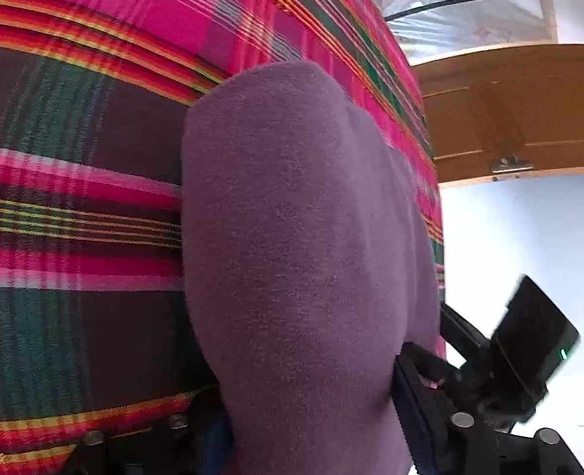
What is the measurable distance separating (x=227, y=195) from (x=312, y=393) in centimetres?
6.3

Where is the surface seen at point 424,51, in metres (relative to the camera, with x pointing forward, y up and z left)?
(1.561, 1.233, -0.793)

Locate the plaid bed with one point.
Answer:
(55,218)

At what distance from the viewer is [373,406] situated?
0.310ft

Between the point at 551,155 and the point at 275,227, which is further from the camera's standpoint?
the point at 551,155

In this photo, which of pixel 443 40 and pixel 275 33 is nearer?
pixel 275 33

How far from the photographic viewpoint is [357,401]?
8.9 cm

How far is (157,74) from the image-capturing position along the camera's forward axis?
9.9 cm

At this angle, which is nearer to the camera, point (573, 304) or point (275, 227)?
point (275, 227)

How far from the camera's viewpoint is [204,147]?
8.8 centimetres

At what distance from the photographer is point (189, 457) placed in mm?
60

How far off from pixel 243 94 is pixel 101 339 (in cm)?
8.4

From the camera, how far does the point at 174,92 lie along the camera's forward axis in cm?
10.5

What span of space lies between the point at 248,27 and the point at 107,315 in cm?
16.0

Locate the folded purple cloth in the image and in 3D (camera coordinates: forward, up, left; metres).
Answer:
(307,257), at (0.088, -0.006, -0.004)

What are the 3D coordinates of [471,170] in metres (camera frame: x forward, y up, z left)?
(1.083, 0.303, -0.724)

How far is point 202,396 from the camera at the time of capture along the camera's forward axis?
9.0 cm

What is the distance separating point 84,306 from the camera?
7.1cm

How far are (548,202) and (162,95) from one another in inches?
61.29
